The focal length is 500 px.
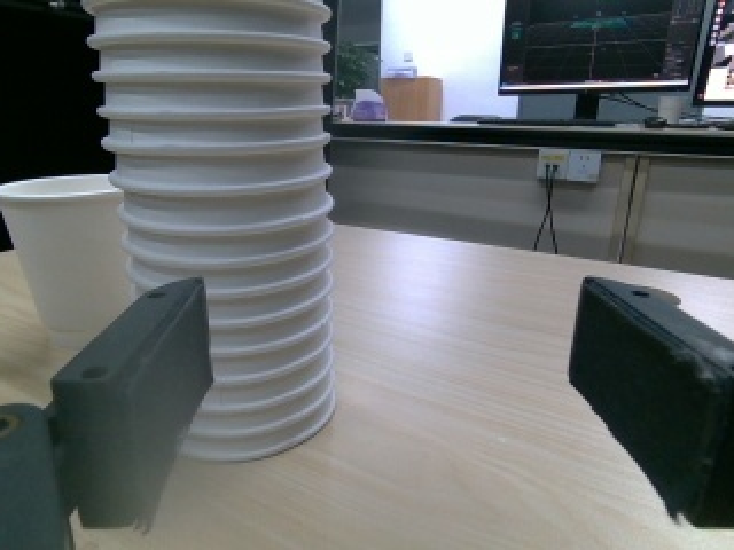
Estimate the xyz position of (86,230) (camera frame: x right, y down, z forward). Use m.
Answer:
(-0.151, -0.024, 0.261)

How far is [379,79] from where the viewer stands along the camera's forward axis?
439.7 centimetres

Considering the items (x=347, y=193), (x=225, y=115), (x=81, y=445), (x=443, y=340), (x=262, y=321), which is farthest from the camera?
(x=347, y=193)

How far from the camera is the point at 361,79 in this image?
14.298ft

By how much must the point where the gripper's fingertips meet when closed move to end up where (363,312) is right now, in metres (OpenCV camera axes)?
(-0.007, 0.020, 0.235)

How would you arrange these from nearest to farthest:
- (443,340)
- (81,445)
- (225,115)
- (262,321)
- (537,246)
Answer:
1. (81,445)
2. (225,115)
3. (262,321)
4. (443,340)
5. (537,246)

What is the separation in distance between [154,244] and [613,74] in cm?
165.2

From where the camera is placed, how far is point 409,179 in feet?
5.602

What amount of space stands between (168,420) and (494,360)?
23.4 centimetres

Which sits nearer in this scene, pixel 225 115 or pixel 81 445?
pixel 81 445

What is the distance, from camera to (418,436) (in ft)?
0.712

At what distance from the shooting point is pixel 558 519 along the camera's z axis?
0.174 meters

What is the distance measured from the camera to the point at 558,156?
4.686ft

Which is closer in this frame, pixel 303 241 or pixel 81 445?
pixel 81 445

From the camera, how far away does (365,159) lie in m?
1.767

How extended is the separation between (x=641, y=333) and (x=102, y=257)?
0.272 m

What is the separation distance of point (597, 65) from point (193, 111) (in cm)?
165.4

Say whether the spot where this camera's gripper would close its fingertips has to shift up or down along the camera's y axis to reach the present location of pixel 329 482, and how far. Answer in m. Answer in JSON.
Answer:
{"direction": "down", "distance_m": 0.073}

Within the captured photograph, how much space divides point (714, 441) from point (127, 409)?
2.93 inches

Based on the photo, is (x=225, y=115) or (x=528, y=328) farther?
(x=528, y=328)

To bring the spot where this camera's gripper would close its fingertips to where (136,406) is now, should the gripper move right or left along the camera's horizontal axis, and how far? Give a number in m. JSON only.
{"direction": "left", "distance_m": 0.035}

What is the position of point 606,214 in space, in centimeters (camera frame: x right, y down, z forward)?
(67.8, -17.2, 143.4)

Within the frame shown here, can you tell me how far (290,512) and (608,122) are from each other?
158.1cm

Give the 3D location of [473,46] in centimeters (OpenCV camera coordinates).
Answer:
(86.1, -185.0, 405.7)

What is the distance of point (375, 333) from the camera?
318mm

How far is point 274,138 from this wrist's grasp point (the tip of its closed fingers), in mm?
85

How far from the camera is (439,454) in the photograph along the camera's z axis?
0.206m
